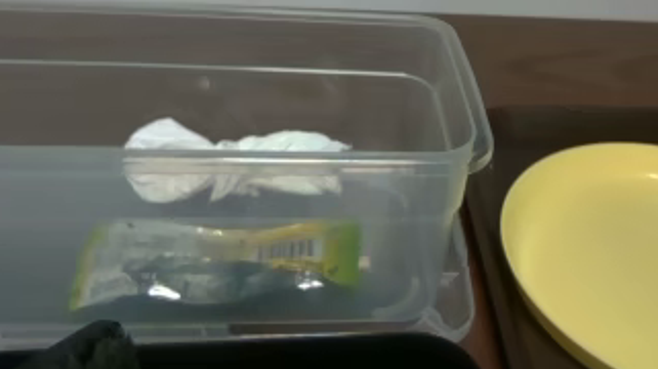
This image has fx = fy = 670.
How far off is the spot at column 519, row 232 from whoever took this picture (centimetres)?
34 cm
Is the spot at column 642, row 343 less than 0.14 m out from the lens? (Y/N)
N
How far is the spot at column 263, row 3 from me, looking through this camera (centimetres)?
60 cm
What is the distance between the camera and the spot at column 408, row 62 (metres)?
0.35 m
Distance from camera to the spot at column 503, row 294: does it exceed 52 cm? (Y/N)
N
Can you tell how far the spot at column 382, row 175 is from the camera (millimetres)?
257 mm
